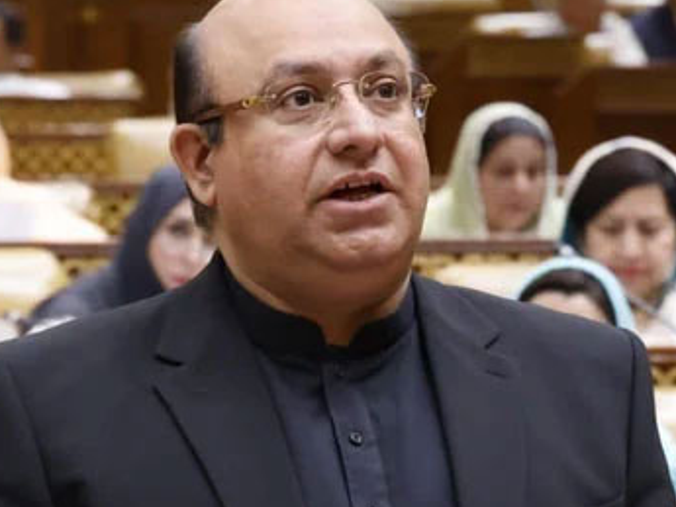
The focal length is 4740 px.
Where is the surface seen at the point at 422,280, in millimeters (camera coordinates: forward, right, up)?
(2785, 50, -16)

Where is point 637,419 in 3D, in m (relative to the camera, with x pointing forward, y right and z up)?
(2.70, 0.17, -0.09)

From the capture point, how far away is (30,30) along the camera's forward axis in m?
18.2

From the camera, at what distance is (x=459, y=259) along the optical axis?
9.26 m

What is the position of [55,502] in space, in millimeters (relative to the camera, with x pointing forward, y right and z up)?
(2518, -150, -132)

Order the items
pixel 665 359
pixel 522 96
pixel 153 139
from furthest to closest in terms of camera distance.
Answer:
1. pixel 522 96
2. pixel 153 139
3. pixel 665 359

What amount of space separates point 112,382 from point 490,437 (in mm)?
210

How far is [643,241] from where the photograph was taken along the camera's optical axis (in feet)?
27.4

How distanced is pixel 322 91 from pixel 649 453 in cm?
30

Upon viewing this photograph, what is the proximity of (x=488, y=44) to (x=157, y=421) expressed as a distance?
1227 centimetres

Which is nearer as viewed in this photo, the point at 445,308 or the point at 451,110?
the point at 445,308

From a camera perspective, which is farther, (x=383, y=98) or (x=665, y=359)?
(x=665, y=359)

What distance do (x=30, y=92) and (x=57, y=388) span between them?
11982 mm

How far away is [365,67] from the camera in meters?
2.58

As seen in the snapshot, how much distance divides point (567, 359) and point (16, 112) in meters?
11.7

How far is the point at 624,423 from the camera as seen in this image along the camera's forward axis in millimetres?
2679

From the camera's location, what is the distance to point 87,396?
101 inches

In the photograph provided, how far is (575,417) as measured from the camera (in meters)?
2.65

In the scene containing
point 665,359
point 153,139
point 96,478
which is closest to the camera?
point 96,478

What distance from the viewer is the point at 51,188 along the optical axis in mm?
10995

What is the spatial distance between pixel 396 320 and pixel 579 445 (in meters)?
0.13

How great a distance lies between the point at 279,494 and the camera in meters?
2.52

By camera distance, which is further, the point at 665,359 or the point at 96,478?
the point at 665,359
